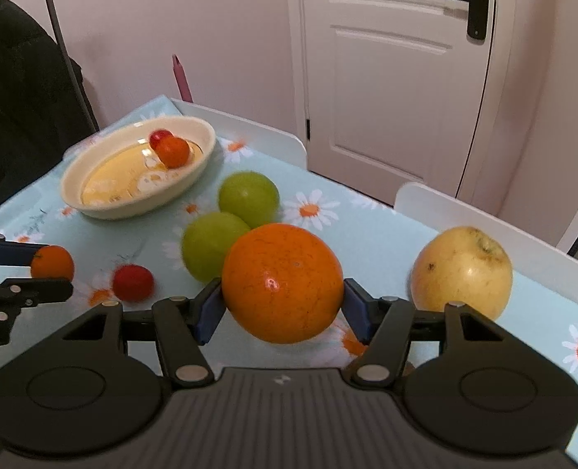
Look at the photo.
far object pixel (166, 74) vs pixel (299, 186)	pixel (166, 74)
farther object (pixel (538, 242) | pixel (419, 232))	pixel (419, 232)
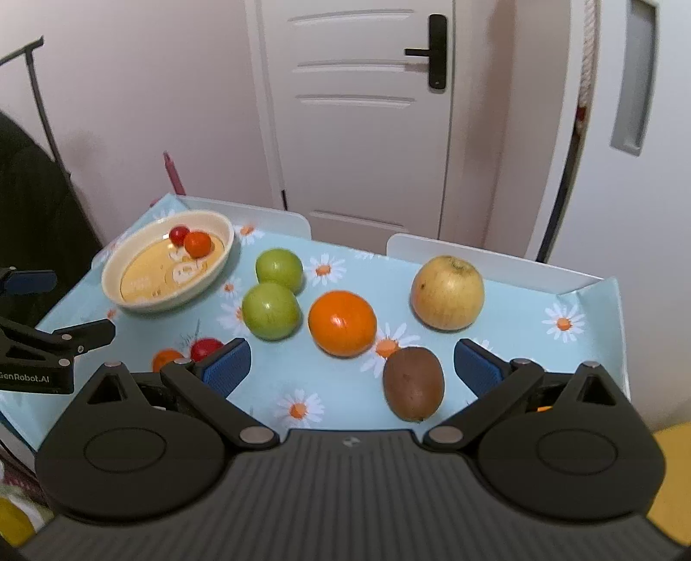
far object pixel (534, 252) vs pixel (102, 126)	pixel (102, 126)
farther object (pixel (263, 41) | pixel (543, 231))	pixel (263, 41)
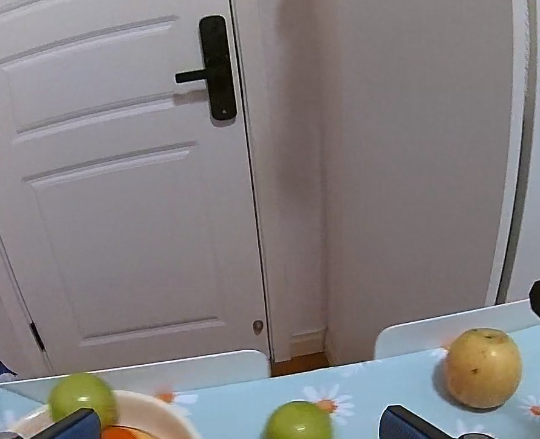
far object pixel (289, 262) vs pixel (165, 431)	pixel (289, 262)
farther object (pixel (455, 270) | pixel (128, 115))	pixel (128, 115)
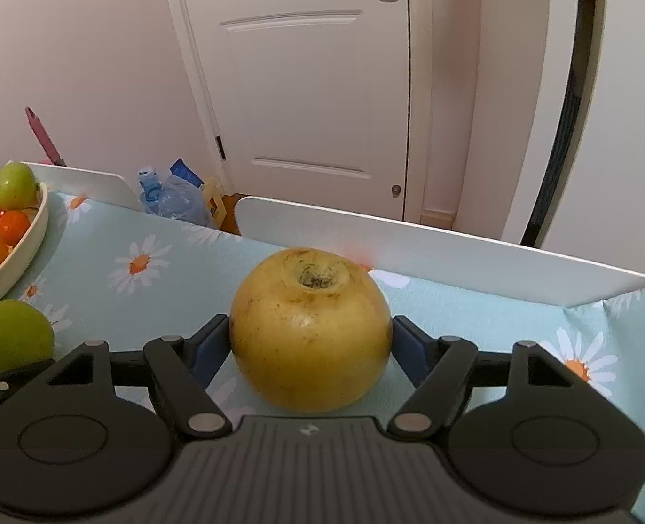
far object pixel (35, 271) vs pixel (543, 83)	pixel (35, 271)
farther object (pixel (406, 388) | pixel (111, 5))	pixel (111, 5)
